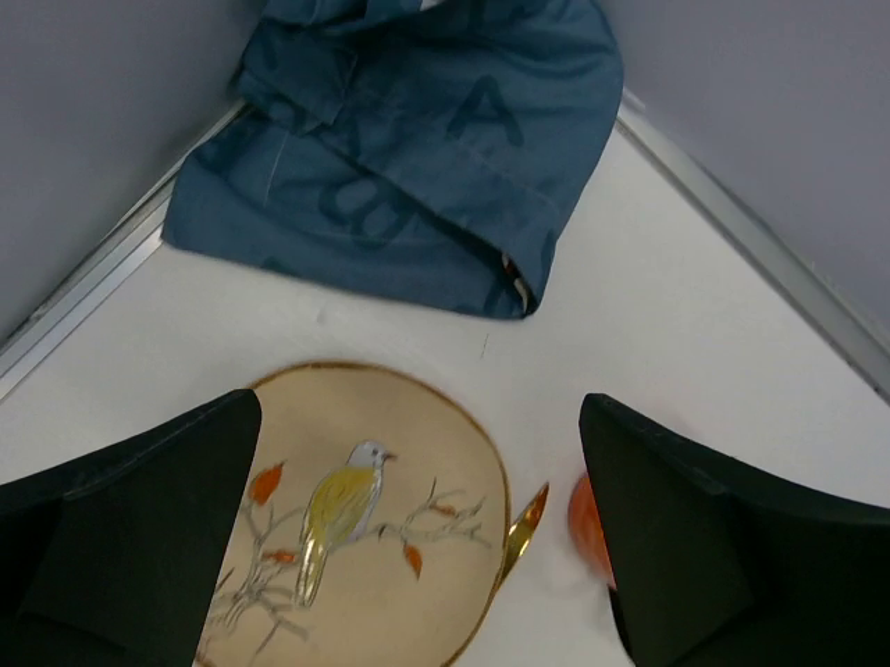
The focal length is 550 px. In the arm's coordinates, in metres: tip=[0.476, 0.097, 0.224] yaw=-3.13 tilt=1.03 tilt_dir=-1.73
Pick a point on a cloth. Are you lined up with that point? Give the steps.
Cloth: pixel (412, 153)
Where the gripper would land if lowered straight down: (347, 406)
Offset right in the picture ≈ 0.036 m
Offset up in the picture ≈ 0.159 m
Picture right, in the arm's axes = (cos(yaw), sin(yaw)) = (cos(-3.13), sin(-3.13)) = (-1.000, -0.012)
Picture up, in the arm's axes = (-sin(yaw), cos(yaw)) = (0.012, -1.000)
Move = offset right × picture right + offset up × picture up = 0.036 × (-1.000, -0.012) + 0.159 × (0.012, -1.000) = (-0.034, -0.159) m
Target = tip + move = (0.476, 0.097) + (-0.034, -0.159) = (0.442, -0.062) m
Distance to move = √((-0.034)² + (-0.159)²) = 0.163 m
Lined up (within 0.02 m)? 0.163 ≥ 0.02, so no
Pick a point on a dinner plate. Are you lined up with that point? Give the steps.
Dinner plate: pixel (363, 562)
Where the gripper would land if lowered straight down: (347, 406)
Offset right in the picture ≈ 0.013 m
Offset up in the picture ≈ -0.094 m
Picture right, in the arm's axes = (cos(yaw), sin(yaw)) = (cos(-3.13), sin(-3.13)) = (-1.000, -0.012)
Picture up, in the arm's axes = (-sin(yaw), cos(yaw)) = (0.012, -1.000)
Move = offset right × picture right + offset up × picture up = 0.013 × (-1.000, -0.012) + (-0.094) × (0.012, -1.000) = (-0.014, 0.094) m
Target = tip + move = (0.476, 0.097) + (-0.014, 0.094) = (0.462, 0.191) m
Distance to move = √((-0.014)² + 0.094²) = 0.095 m
Lined up (within 0.02 m)? 0.095 ≥ 0.02, so no
